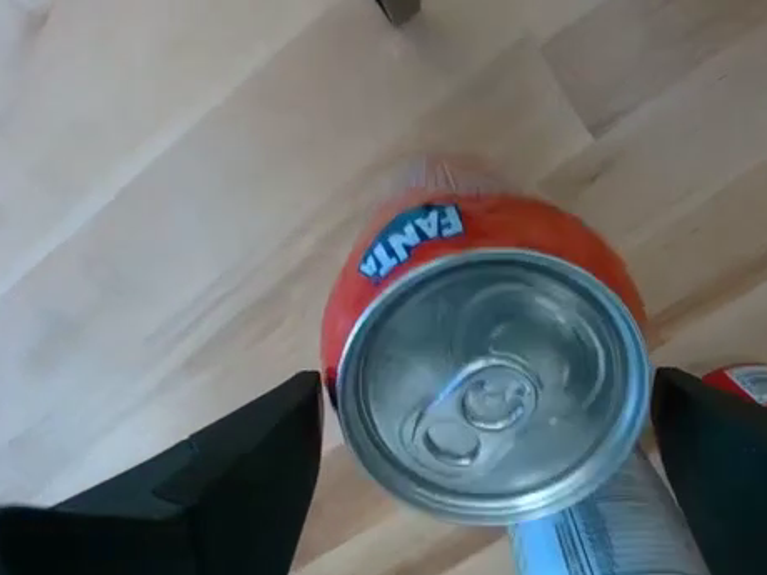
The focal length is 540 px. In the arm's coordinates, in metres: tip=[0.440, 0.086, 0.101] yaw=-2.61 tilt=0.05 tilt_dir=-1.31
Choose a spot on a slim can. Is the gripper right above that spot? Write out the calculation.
Slim can: pixel (486, 360)
Going straight down, the gripper lands at: (489, 398)
Offset right in the picture ≈ -0.002 m
Offset up in the picture ≈ 0.014 m
Picture right, in the arm's axes = (cos(yaw), sin(yaw)) = (cos(-2.61), sin(-2.61)) = (-0.862, -0.507)
Picture up, in the arm's axes = (-sin(yaw), cos(yaw)) = (0.507, -0.862)
Move = offset right × picture right + offset up × picture up = -0.002 × (-0.862, -0.507) + 0.014 × (0.507, -0.862) = (0.009, -0.011) m
Target = tip + move = (0.440, 0.086) + (0.009, -0.011) = (0.449, 0.075) m
Length of the move = √(0.009² + (-0.011)²) = 0.014 m
Lined up (within 0.02 m)? 0.014 < 0.02, so yes
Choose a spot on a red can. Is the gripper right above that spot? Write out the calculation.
Red can: pixel (759, 382)
Going straight down, the gripper lands at: (489, 398)
Offset right in the picture ≈ 0.115 m
Offset up in the picture ≈ -0.041 m, after correcting for the viewing angle (in raw pixels, the point is above the landing spot)
Picture right, in the arm's axes = (cos(yaw), sin(yaw)) = (cos(-2.61), sin(-2.61)) = (-0.862, -0.507)
Picture up, in the arm's axes = (-sin(yaw), cos(yaw)) = (0.507, -0.862)
Move = offset right × picture right + offset up × picture up = 0.115 × (-0.862, -0.507) + (-0.041) × (0.507, -0.862) = (-0.120, -0.023) m
Target = tip + move = (0.440, 0.086) + (-0.120, -0.023) = (0.320, 0.063) m
Length of the move = √((-0.120)² + (-0.023)²) = 0.122 m
Lined up (within 0.02 m)? 0.122 ≥ 0.02, so no
